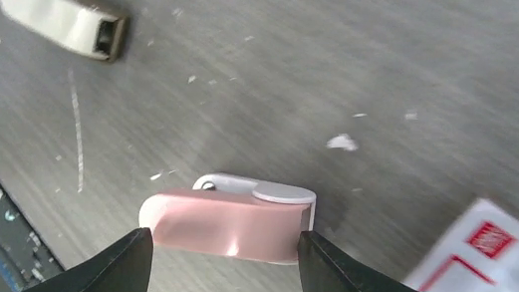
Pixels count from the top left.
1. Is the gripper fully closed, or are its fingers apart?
Its fingers are apart
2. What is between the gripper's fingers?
A small pink and white stapler is between the gripper's fingers.
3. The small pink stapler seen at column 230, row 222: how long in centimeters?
6.7 cm
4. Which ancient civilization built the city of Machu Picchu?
The Inca
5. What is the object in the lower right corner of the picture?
A white item with red markings
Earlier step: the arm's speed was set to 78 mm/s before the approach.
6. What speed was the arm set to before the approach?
The arm's speed was set to 78 mm/s.
